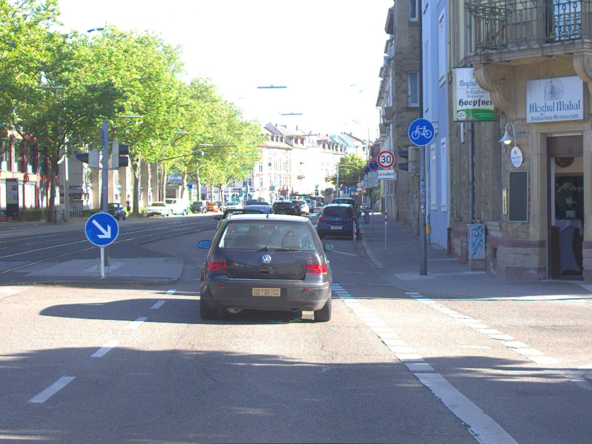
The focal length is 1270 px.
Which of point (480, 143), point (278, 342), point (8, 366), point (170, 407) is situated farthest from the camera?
point (480, 143)

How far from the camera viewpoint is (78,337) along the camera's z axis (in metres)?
14.2

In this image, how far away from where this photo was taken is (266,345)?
14.0m

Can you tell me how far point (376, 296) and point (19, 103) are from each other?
187ft

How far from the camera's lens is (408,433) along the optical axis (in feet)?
28.1

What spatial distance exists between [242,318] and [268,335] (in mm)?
872

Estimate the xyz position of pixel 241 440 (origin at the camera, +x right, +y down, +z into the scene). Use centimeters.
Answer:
(-36, 142, 827)

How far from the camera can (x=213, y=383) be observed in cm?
1086

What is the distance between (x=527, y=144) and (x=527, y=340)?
10.2 meters

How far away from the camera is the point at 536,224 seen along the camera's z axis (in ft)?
79.9

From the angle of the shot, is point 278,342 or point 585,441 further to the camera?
point 278,342

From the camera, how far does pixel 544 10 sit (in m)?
24.1

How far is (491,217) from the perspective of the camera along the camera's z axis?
30846 millimetres

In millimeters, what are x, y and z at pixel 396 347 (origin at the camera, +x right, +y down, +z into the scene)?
(1109, 1372, 13995)

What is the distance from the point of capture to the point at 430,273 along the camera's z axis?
28695 mm

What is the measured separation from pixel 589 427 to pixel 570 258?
1584 centimetres

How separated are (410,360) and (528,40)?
12958 mm

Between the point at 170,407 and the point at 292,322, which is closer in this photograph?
the point at 170,407

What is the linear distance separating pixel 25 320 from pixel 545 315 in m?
7.24

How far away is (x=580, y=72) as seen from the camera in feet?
77.1

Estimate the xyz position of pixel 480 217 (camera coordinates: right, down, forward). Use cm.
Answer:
(463, -10, 3185)

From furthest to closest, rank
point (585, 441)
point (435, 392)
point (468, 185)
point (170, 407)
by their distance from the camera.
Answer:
point (468, 185) → point (435, 392) → point (170, 407) → point (585, 441)

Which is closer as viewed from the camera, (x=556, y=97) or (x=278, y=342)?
(x=278, y=342)
